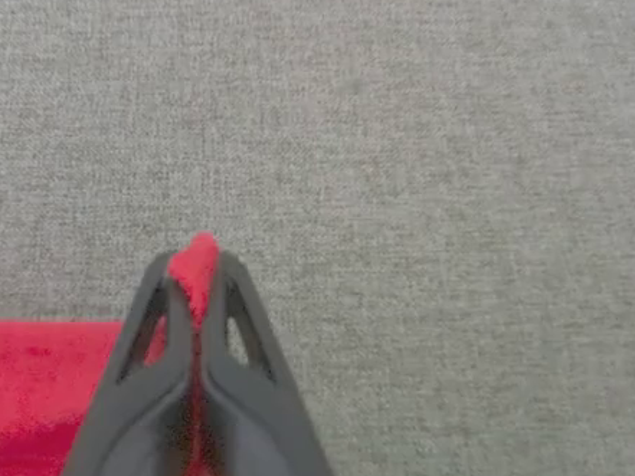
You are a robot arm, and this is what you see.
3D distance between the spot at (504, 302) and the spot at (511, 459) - 33 millimetres
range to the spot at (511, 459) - 155 millimetres
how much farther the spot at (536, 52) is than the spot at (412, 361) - 40 millimetres
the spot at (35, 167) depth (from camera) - 161 millimetres
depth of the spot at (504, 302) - 167 millimetres
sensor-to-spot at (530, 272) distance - 171 millimetres
